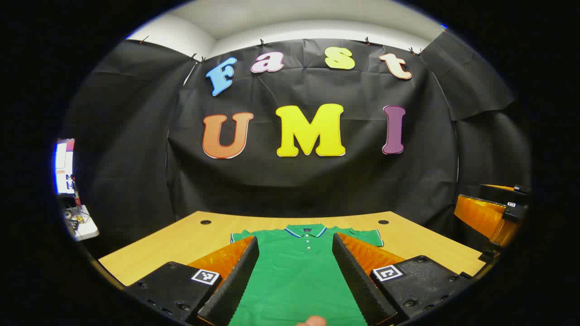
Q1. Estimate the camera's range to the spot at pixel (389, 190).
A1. 65.5 centimetres

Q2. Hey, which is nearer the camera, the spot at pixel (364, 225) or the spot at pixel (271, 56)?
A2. the spot at pixel (364, 225)

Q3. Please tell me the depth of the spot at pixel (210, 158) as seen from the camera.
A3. 62.2 centimetres

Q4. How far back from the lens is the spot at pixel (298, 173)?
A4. 64.9 centimetres

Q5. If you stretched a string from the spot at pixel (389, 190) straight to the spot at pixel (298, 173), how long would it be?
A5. 52.7 centimetres

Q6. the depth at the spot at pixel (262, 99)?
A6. 63.0 centimetres

